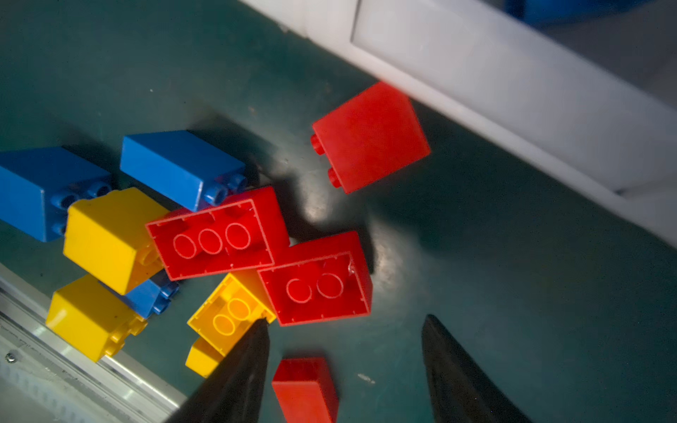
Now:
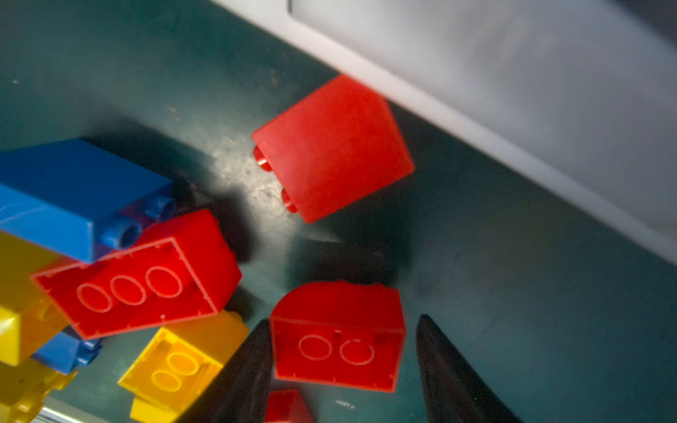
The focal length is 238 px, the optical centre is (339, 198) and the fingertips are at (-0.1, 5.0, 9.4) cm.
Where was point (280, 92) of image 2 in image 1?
[331, 99]
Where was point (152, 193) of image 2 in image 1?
[233, 171]
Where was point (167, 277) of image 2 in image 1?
[241, 232]
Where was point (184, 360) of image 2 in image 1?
[241, 306]
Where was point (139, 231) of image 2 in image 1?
[225, 195]
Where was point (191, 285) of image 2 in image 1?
[257, 239]
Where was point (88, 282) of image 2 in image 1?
[183, 233]
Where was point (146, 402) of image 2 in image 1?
[201, 347]
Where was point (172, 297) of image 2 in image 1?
[241, 249]
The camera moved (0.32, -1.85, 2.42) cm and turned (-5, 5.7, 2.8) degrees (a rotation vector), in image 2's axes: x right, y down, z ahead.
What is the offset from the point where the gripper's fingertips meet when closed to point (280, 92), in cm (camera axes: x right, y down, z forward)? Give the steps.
In image 1: (331, 99)
Lens distortion: small
Without the rotation = (331, 99) rotated by (5, -5.7, -2.8) degrees = (301, 74)
Shift in x = 301 - 280 = 21 px
Pixels from centre = 301 - 339 = -38 px
Depth = (focal length * move right - pixels from centre * move ahead) / shift = (238 * 0.32 - (-38) * 2.42) / 21 = (76.16 - (-91.96)) / 21 = 168.12 / 21 = 8.0 cm
Right of the camera ≈ -2.0 cm
Down from the camera ≈ -3.3 cm
From the fingertips = (right, down, depth) - fingertips = (-2.0, -3.3, 8.0) - (-0.1, 5.0, 9.4) = (-1.9, -8.3, -1.4) cm
Between the fingers? no
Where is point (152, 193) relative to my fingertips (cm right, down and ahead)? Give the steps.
In image 1: (233, 171)
Lens distortion: small
Without the rotation = (233, 171) rotated by (5, -5.7, -2.8) degrees = (200, 154)
Shift in x = 200 - 152 = 48 px
Pixels from centre = 200 - 339 = -139 px
Depth = (focal length * move right - pixels from centre * move ahead) / shift = (238 * 0.32 - (-139) * 2.42) / 48 = (76.16 - (-336.38)) / 48 = 412.54 / 48 = 8.6 cm
Right of the camera = (x - centre x) * depth / focal length = (152 - 339) * 8.6 / 238 = -6.8 cm
Down from the camera = (y - centre y) * depth / focal length = (193 - 198) * 8.6 / 238 = -0.2 cm
From the fingertips = (right, down, depth) - fingertips = (-6.8, -0.2, 8.6) - (-0.1, 5.0, 9.4) = (-6.7, -5.2, -0.8) cm
Between the fingers? no
